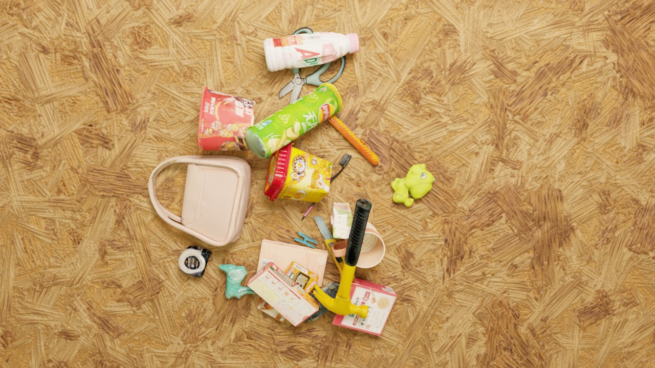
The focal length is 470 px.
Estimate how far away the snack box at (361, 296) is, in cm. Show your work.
Endpoints: (375, 283), (355, 330)
Real size ≈ 12.1 cm
Size in pixels = sqrt((375 - 355)^2 + (330 - 283)^2) = 51 px
Depth = focal length * real size / size in pixels = 470 * 12.1 / 51 = 111.5 cm
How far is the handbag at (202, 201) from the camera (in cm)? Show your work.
Endpoints: (147, 187), (250, 187)
Real size ≈ 23.1 cm
Size in pixels = 250 - 147 = 103 px
Depth = focal length * real size / size in pixels = 470 * 23.1 / 103 = 105.4 cm
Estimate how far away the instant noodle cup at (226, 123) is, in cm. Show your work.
Endpoints: (206, 87), (206, 150)
Real size ≈ 13.3 cm
Size in pixels = 150 - 87 = 63 px
Depth = focal length * real size / size in pixels = 470 * 13.3 / 63 = 99.2 cm
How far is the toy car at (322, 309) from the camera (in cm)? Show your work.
Endpoints: (333, 282), (314, 320)
Real size ≈ 10.2 cm
Size in pixels = sqrt((333 - 314)^2 + (320 - 282)^2) = 42 px
Depth = focal length * real size / size in pixels = 470 * 10.2 / 42 = 114.1 cm
